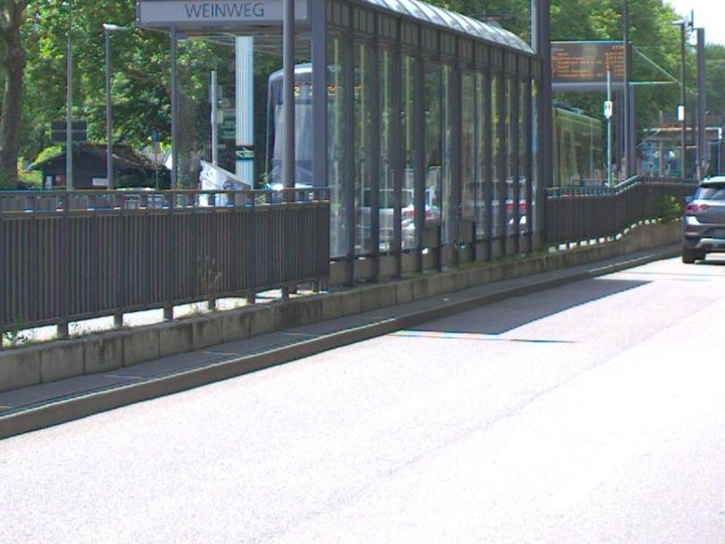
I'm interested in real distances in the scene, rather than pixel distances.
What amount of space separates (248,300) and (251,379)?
2.70m

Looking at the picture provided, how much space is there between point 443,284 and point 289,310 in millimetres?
7787

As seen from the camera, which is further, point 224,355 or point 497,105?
point 497,105

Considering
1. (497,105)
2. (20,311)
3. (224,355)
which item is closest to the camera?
(20,311)

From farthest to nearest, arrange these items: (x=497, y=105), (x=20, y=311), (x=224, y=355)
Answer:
1. (x=497, y=105)
2. (x=224, y=355)
3. (x=20, y=311)

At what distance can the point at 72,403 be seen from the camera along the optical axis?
18.2 metres

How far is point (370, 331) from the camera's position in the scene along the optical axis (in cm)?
2687

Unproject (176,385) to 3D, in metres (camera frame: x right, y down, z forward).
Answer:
(-1.21, 0.73, 20.15)

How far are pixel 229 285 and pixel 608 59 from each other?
1472 inches

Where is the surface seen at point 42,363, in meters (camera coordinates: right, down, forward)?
(-1.94, 0.55, 18.77)

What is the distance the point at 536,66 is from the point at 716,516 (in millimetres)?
28004

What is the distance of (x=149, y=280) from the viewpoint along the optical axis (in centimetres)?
2179

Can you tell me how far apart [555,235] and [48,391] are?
1011 inches

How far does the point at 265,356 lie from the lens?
23.2 metres

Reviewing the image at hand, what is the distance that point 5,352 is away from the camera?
1902cm

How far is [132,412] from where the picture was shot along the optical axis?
744 inches

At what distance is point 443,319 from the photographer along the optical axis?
99.3 ft

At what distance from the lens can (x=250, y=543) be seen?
41.9ft

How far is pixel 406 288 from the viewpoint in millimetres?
31247

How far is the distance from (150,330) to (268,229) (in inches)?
156

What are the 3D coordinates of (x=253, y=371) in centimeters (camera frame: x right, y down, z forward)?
(-77, 70, 2209)

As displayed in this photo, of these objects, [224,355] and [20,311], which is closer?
[20,311]
